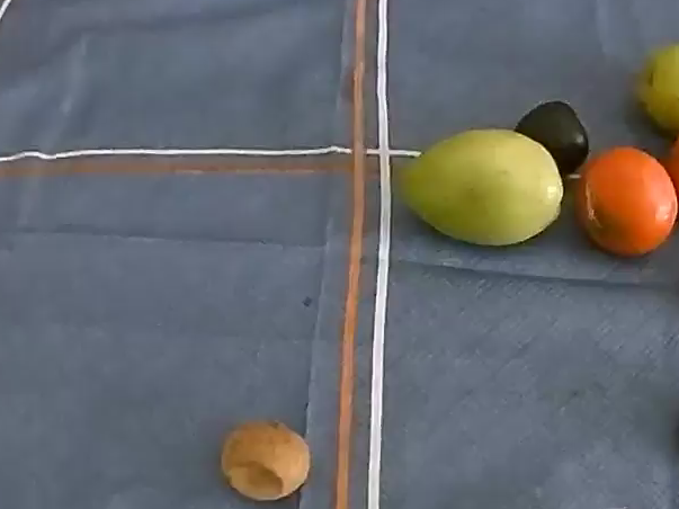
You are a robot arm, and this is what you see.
**Jaw opening for the green mango at (x=488, y=188) in cm?**
3.8 cm.

**Give me the range from the camera to the green mango at (x=488, y=188). Measure in cm.**
20.9 cm.

